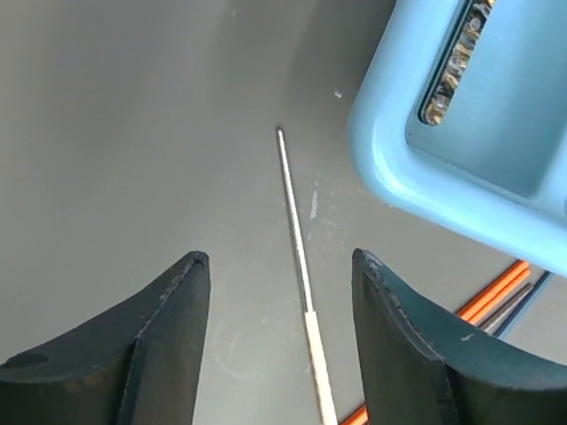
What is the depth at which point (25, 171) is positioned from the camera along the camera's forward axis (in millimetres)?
236

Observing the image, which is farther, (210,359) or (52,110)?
(210,359)

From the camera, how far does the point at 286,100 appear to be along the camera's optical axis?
264 millimetres

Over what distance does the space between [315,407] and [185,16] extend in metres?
0.233

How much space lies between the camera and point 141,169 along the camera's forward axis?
0.251m

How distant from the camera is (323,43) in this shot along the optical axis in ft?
0.860

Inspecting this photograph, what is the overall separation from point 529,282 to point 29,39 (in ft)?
1.059

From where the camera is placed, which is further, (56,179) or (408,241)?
(408,241)

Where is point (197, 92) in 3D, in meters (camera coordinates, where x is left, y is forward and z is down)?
(0.042, 0.250, -0.059)

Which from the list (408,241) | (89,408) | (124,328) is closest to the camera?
(89,408)

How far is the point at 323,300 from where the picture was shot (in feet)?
0.985

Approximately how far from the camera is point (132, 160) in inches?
9.79

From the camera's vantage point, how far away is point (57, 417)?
52mm

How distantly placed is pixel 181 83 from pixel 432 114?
0.135m

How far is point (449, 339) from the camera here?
0.085 metres

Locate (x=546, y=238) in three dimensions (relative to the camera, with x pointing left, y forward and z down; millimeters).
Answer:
(-112, 223, 11)

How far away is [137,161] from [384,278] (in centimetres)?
16.5

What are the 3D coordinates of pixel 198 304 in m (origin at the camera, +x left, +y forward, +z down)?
(0.021, 0.130, 0.023)

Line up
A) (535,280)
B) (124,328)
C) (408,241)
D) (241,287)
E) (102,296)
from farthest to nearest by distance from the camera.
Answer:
(535,280) → (408,241) → (241,287) → (102,296) → (124,328)

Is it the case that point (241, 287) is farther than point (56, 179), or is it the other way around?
point (241, 287)

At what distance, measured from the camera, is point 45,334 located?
0.846 feet

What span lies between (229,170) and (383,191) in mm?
97

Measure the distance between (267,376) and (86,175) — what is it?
0.152 metres
